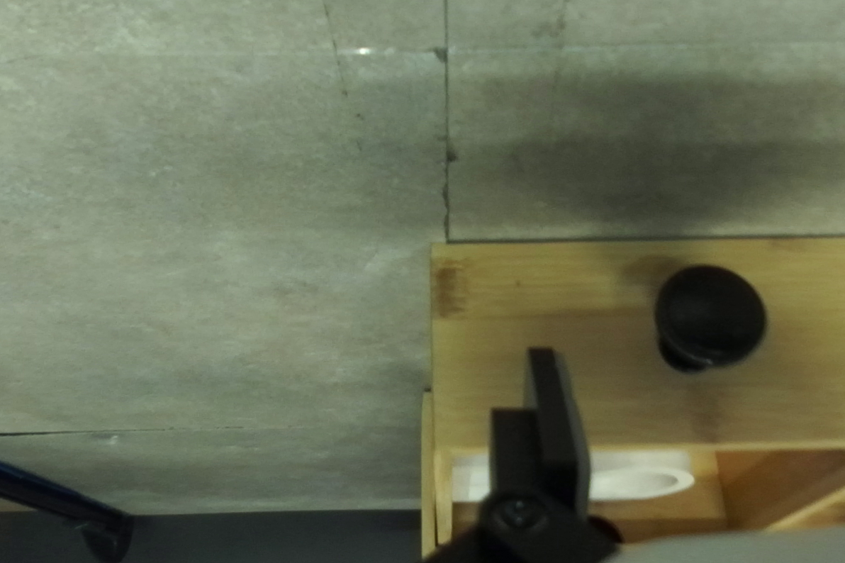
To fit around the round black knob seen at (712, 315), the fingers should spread 0.03 metres.
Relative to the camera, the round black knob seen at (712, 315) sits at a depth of 0.21 metres.
